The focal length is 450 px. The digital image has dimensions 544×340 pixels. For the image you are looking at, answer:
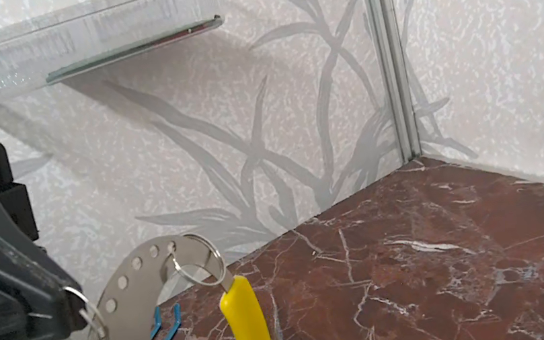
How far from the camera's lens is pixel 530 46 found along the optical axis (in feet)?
2.017

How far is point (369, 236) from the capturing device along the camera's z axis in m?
0.647

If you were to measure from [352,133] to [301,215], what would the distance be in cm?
17.3

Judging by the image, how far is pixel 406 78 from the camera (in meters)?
0.850

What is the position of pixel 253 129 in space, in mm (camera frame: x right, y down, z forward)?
(-33, -60, 781)

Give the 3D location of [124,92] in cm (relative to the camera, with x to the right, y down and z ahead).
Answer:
(-21.9, -10.4, 69.1)

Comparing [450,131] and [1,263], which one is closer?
[1,263]

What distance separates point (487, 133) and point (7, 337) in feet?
2.409

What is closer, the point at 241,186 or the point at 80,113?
the point at 80,113

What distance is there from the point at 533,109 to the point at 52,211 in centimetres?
70.5

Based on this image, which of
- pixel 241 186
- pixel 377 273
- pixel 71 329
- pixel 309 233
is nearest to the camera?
pixel 71 329

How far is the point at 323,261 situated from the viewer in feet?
2.063

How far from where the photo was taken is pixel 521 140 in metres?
0.678

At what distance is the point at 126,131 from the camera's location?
27.56 inches

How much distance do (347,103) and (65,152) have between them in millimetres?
482

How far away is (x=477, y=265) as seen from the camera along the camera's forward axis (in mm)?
511

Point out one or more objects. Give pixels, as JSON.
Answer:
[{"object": "keyring", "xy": [126, 315]}]

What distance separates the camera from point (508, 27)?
63.6cm
